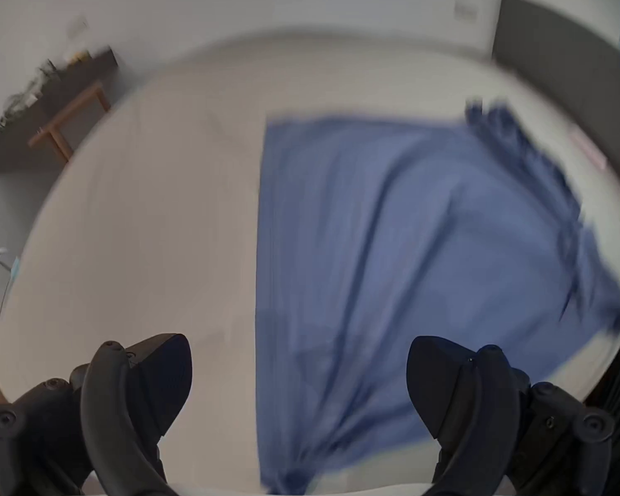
So how far away from us is pixel <333, 121> in this picture? Answer: 39.6 centimetres
10 centimetres — is pixel <323, 344> closer than that to the camera? Return a boolean. Answer: false
Please report the distance between the lens and pixel <116, 188>. Answer: 33.9 centimetres
Distance, pixel <333, 121> to pixel <507, 245>? Answer: 35.5 centimetres
